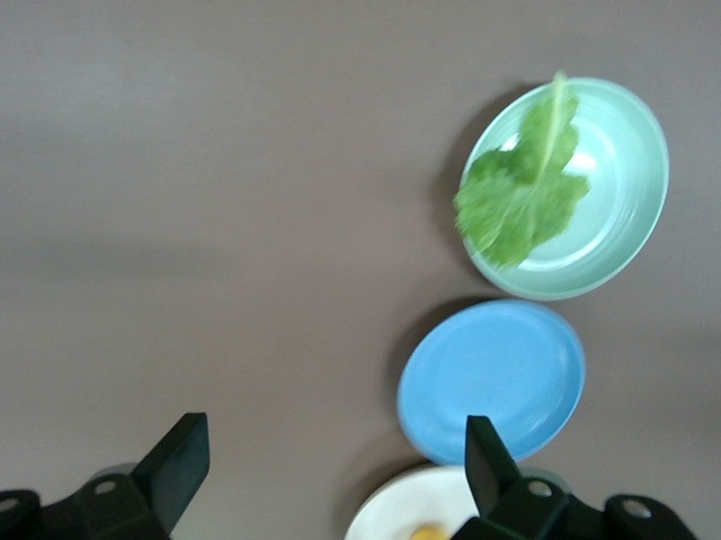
Query: Report the horizontal and vertical correction that brings the gripper in line with the leaf at (516, 197). Use centimetres. Positive means left and down.
Result: [-14.7, -11.1]
Query: How far am I from the plate at (501, 360), measured at the fingertips (centimetres)?
Result: 33.9
Query: How far must I push the gripper forward so the fingertips line up with the leaf at (516, 197) (centimetres)?
Result: 23.8
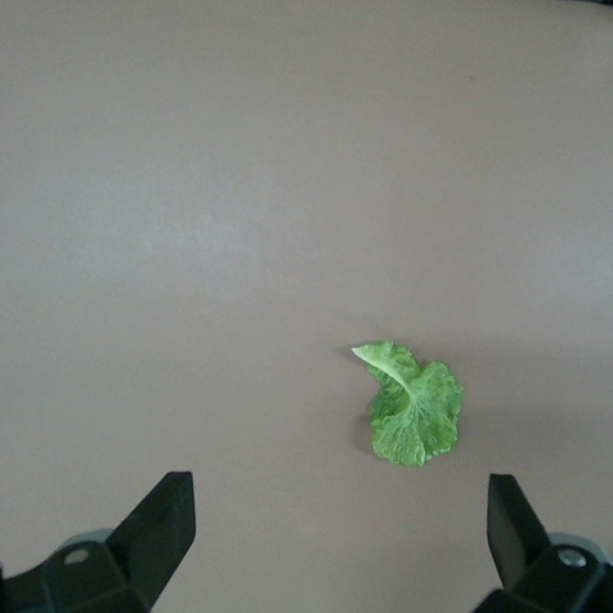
Query: How far am I from the lettuce at (417, 402), measured at the fingertips (centimetres)?
Result: 43.7
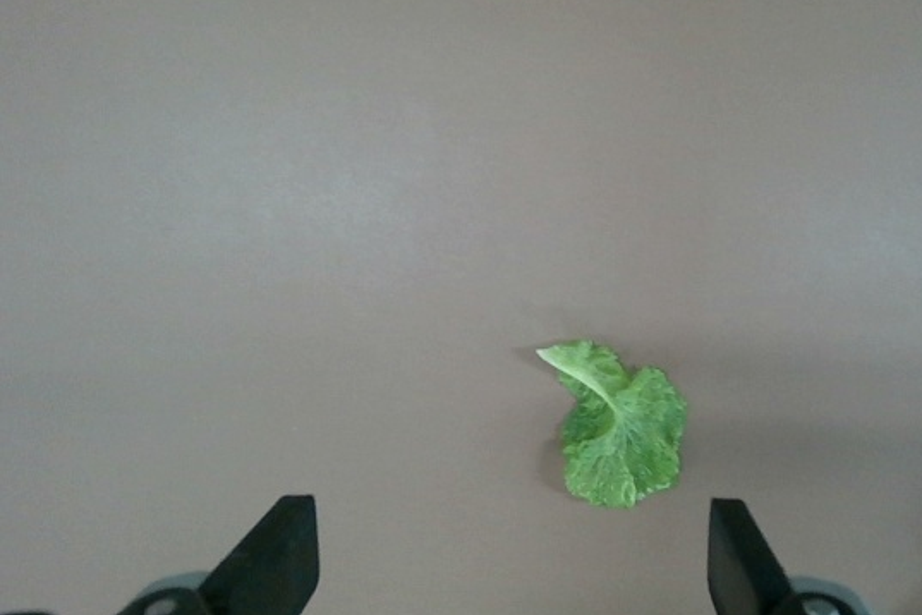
Query: How far am I from the leaf at (624, 425), measured at the fingertips (centimetres)?
Result: 43.7
